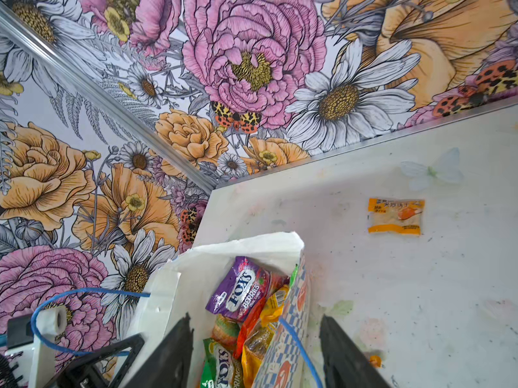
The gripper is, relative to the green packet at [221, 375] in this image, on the right.
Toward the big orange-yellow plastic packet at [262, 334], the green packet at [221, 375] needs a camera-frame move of 0.068 m to the right, 0.052 m up and 0.018 m forward.
